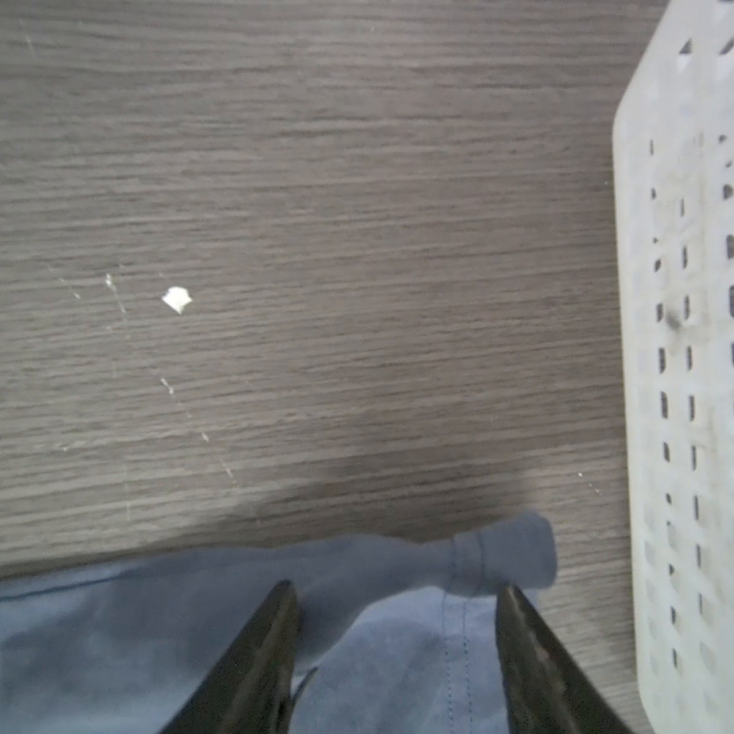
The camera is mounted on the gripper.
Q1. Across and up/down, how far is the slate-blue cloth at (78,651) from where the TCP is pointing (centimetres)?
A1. 9.1 centimetres left and 3.2 centimetres down

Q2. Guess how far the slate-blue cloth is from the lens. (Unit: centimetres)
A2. 11.6 centimetres

